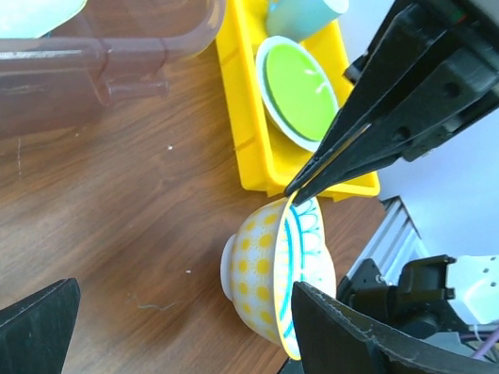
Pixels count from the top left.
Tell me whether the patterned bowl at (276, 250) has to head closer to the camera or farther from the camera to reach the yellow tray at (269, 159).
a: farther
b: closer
a
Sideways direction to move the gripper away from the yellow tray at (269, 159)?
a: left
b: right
a
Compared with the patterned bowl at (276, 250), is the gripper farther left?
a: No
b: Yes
b
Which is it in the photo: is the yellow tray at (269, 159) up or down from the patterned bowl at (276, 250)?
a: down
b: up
b
